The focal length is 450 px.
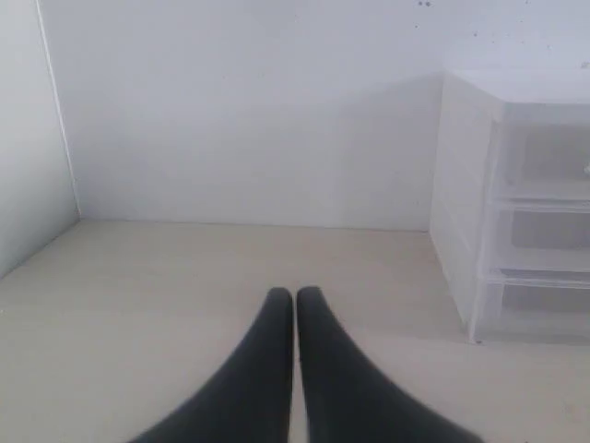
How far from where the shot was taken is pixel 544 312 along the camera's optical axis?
1.454 feet

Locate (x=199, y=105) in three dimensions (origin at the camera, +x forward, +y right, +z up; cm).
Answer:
(65.2, -13.4, 13.6)

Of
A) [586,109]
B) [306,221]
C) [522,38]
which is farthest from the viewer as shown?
[306,221]

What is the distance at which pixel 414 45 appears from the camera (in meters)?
0.59

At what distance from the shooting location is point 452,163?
0.54 m

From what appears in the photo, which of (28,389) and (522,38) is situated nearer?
(28,389)

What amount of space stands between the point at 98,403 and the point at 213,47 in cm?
44.9

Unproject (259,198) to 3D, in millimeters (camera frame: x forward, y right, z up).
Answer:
(694, -52, 3)

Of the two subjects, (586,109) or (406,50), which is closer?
(586,109)

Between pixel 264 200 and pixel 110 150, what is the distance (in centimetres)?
24.7

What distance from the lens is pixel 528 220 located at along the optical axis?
415 mm

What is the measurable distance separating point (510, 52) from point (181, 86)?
438 mm

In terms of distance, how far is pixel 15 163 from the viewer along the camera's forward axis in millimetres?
610

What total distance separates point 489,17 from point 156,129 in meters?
0.47

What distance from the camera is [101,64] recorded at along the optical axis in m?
0.65

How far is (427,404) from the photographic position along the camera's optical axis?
37.7 centimetres

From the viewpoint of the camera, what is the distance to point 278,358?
8.2 centimetres
